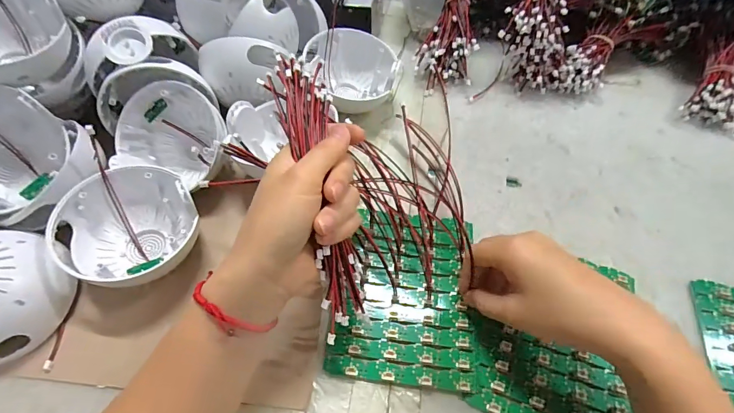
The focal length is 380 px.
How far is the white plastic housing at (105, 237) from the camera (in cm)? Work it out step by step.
Endpoints: (45, 232), (198, 232)
Physical size ≈ 14.8 cm
Size in pixels = 198 − 45 = 153 px
Distance from the camera = focal length × physical size / size in pixels = 380 × 14.8 / 153 = 36.8 cm
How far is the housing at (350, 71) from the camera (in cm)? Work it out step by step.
Endpoints: (324, 31), (380, 106)
Physical size ≈ 12.1 cm
Size in pixels = √((380 − 324)² + (106 − 31)²) = 94 px
Distance from the camera = focal length × physical size / size in pixels = 380 × 12.1 / 94 = 48.9 cm
